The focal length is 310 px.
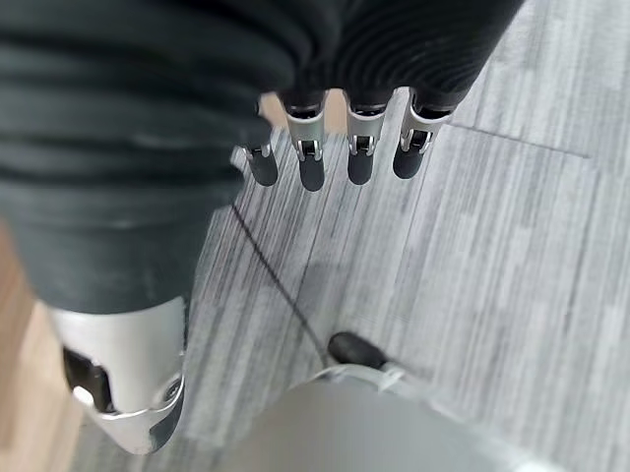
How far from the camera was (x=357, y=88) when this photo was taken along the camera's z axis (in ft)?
0.245

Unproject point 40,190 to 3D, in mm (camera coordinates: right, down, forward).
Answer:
(-36, -8, 43)

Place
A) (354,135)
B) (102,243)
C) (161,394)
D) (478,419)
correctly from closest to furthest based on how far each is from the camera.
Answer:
(102,243) < (161,394) < (354,135) < (478,419)

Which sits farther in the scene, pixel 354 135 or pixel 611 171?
pixel 611 171

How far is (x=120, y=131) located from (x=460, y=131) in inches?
27.07

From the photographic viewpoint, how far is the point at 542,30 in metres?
0.612

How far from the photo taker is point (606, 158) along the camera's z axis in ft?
1.901

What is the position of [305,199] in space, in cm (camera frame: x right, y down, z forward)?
(0.8, -10.4, 61.3)

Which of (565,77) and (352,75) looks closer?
(352,75)

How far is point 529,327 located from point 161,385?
667 mm

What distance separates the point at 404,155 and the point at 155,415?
0.160 meters

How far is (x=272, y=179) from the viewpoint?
20.5 centimetres

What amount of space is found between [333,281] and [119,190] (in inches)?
22.01

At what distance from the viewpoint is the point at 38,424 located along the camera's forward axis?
543mm

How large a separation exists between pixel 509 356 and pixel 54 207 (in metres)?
0.686

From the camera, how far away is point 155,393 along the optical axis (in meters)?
0.074

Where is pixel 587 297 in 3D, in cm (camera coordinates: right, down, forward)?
(51.5, 8.3, 55.9)

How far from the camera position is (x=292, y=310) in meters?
0.594

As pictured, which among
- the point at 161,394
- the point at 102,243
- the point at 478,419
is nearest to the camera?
the point at 102,243

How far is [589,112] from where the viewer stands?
0.590 metres

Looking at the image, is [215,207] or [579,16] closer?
[215,207]

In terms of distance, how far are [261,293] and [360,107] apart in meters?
0.514

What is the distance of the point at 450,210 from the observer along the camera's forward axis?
59.1 cm
